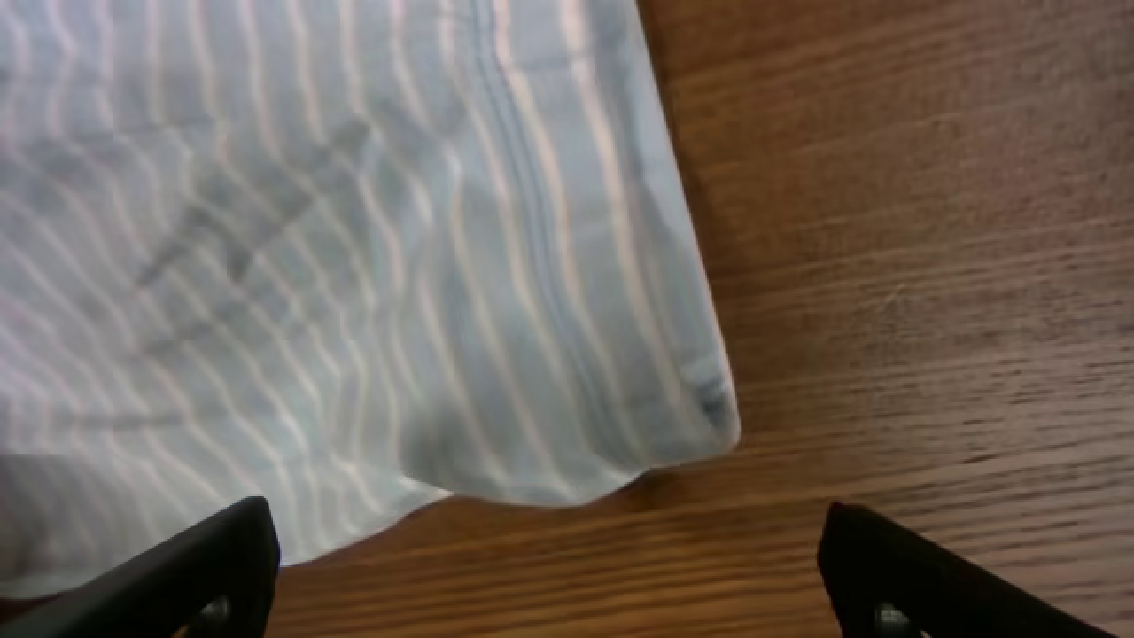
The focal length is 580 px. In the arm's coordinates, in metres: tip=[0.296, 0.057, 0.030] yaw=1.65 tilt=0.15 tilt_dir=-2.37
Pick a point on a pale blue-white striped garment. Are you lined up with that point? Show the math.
Pale blue-white striped garment: at (357, 309)
Going straight down, the gripper lands at: (578, 412)
Offset right in the picture ≈ -0.051 m
Offset up in the picture ≈ 0.022 m
Picture right, in the arm's axes = (cos(yaw), sin(yaw)) = (cos(1.65), sin(1.65)) = (-0.079, 0.997)
Picture up, in the arm's axes = (-sin(yaw), cos(yaw)) = (-0.997, -0.079)
Move = offset right × picture right + offset up × picture up = -0.051 × (-0.079, 0.997) + 0.022 × (-0.997, -0.079) = (-0.018, -0.053) m
New position = tip + move = (0.296, 0.057) + (-0.018, -0.053) = (0.278, 0.004) m
Distance to move = √((-0.018)² + (-0.053)²) = 0.056 m
Lined up (within 0.02 m)? 0.056 ≥ 0.02, so no
